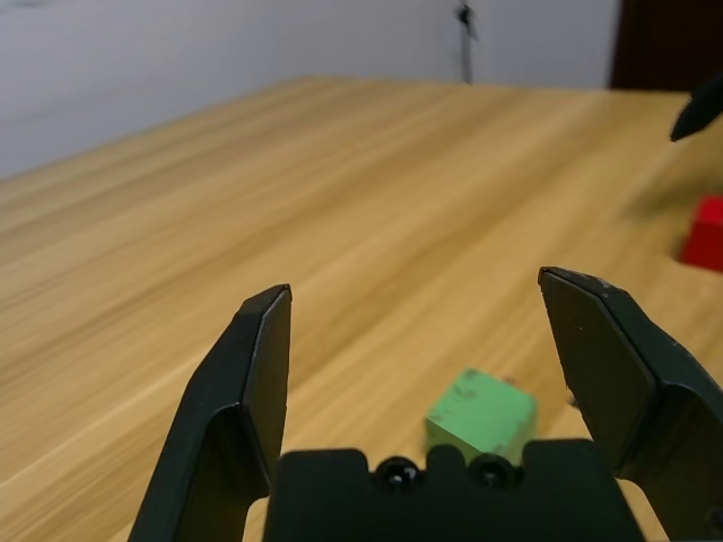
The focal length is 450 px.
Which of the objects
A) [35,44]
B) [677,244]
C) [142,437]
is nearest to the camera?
[142,437]

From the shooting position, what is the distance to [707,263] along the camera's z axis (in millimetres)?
324

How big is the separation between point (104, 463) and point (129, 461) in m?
0.01

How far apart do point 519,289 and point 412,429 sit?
0.15 metres

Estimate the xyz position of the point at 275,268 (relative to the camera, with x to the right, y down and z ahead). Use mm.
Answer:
(-77, -5, 399)

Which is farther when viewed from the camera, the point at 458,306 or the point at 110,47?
the point at 110,47

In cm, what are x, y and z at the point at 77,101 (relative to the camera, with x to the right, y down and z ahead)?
(-48.9, -29.7, 76.1)

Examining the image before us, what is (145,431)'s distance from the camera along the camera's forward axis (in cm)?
26.7

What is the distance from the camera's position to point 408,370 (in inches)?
11.42

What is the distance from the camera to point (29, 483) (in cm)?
24.3

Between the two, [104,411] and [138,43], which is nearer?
[104,411]

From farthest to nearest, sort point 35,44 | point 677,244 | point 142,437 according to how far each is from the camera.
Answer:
1. point 35,44
2. point 677,244
3. point 142,437

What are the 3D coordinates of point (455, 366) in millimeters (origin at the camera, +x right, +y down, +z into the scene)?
(61, 60, 288)

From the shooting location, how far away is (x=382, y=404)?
0.881ft

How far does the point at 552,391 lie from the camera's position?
261 millimetres

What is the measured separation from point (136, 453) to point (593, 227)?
0.39 m

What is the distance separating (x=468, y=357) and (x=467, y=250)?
0.412ft

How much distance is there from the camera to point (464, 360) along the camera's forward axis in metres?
0.29

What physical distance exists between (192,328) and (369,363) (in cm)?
14.5

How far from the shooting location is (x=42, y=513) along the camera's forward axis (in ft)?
0.75

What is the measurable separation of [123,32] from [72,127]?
19.0 centimetres

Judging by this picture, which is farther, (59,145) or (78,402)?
(59,145)

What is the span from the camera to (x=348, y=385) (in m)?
0.28
